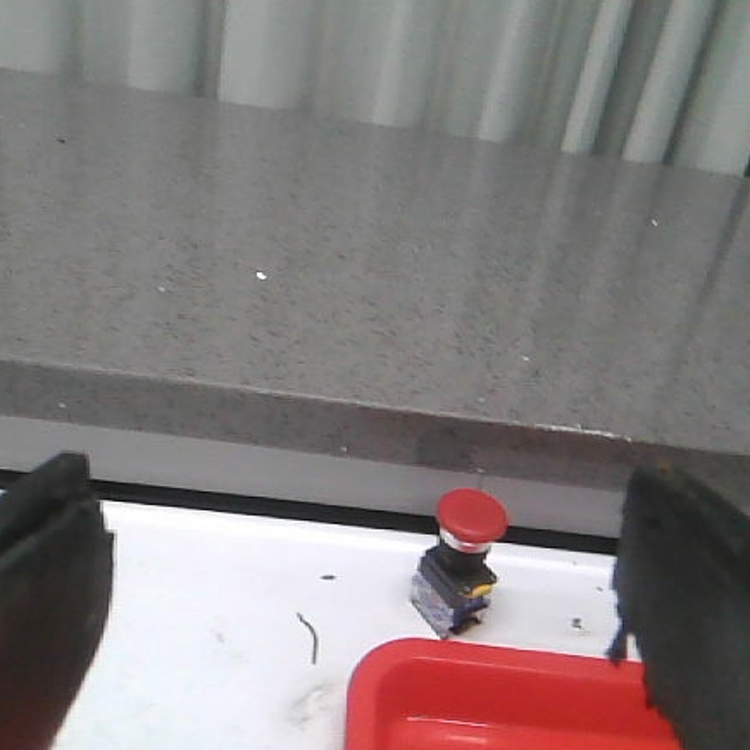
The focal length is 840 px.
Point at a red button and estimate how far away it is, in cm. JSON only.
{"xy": [468, 514], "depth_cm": 45.1}
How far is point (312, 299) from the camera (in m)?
0.607
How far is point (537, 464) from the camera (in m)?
0.514
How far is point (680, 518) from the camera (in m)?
0.094
